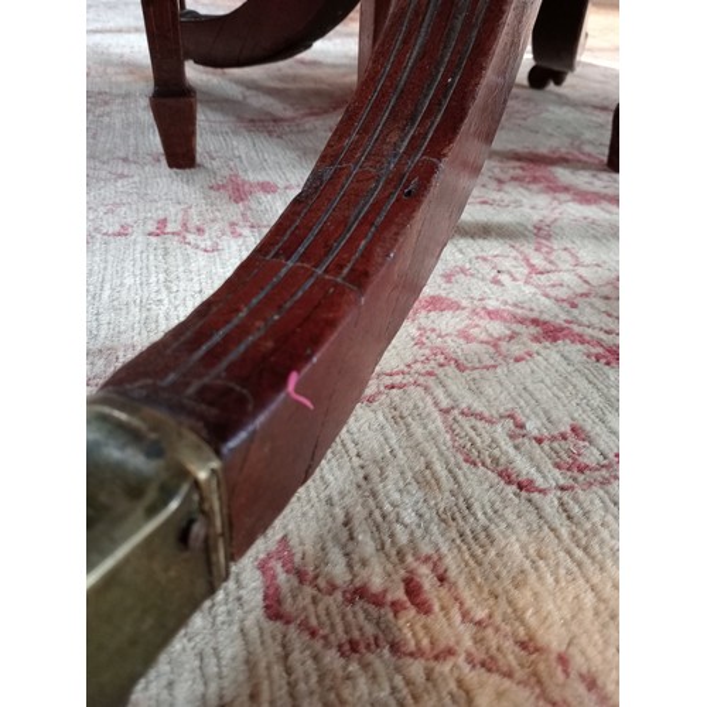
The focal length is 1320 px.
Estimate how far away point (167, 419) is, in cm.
74.0
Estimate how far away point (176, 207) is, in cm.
126.1
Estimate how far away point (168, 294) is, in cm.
108.6
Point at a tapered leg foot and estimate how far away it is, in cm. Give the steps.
Pixel: (177, 129)
Endpoints: (171, 96), (184, 168)
Apparent size = sqrt((184 - 171)**2 + (168 - 96)**2) = 73 px
Physical size ~ 7.5 cm
Depth = focal length * physical size / apparent size = 1320 * 7.5 / 73 = 135.6 cm
